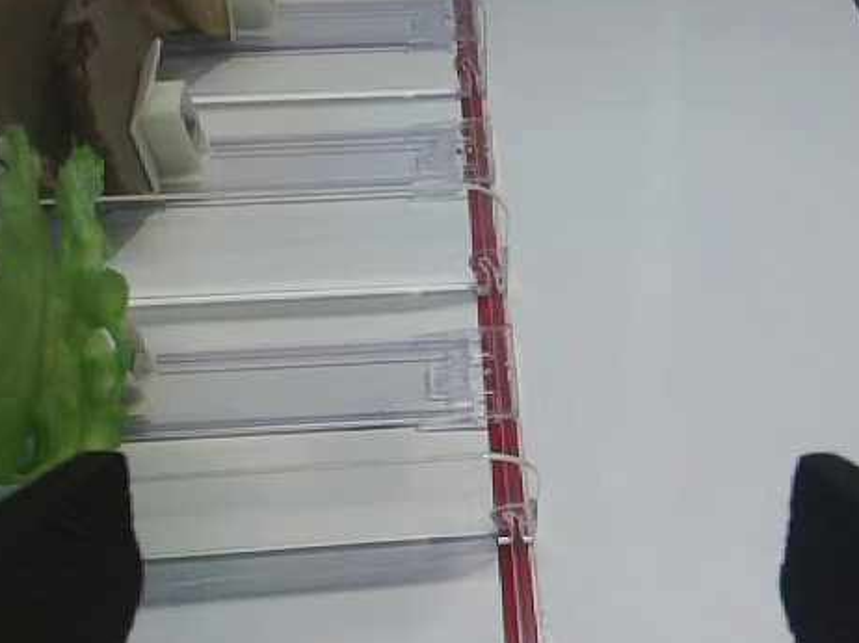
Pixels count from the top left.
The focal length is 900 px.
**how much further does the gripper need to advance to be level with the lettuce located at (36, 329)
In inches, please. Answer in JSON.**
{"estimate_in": 5.0}

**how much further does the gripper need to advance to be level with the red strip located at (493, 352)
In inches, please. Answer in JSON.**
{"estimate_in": 8.2}

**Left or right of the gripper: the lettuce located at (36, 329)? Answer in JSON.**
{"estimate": "left"}

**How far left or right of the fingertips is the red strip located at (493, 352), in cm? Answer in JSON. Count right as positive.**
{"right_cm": 1.1}

